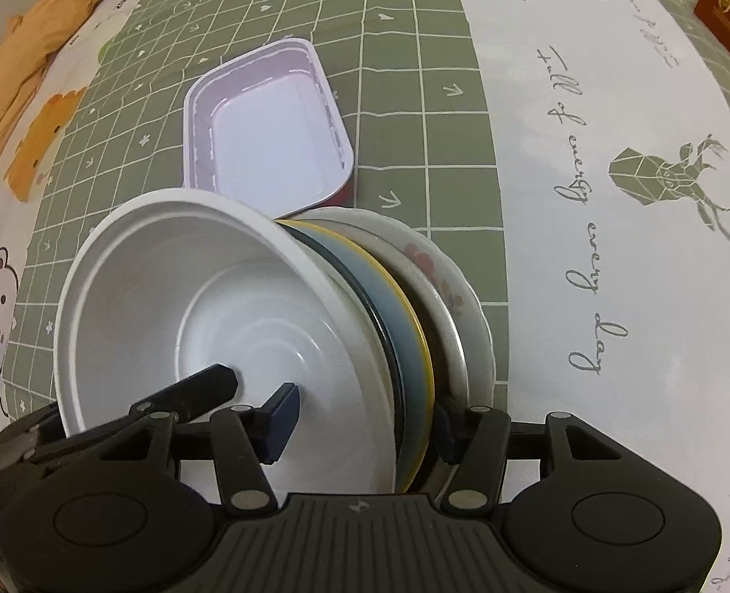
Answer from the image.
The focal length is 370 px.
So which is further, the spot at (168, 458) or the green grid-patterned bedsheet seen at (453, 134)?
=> The green grid-patterned bedsheet seen at (453, 134).
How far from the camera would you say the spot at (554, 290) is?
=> 210 mm.
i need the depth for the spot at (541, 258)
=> 216 mm.
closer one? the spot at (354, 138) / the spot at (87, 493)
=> The spot at (87, 493).
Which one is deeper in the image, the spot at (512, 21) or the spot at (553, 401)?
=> The spot at (512, 21).
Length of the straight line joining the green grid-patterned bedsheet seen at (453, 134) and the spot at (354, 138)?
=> 73 mm.
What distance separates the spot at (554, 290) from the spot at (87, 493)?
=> 239 mm.
